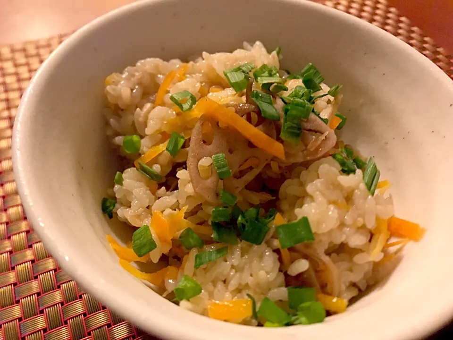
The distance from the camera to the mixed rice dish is 19.1 centimeters.
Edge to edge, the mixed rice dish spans 9.9 centimeters.
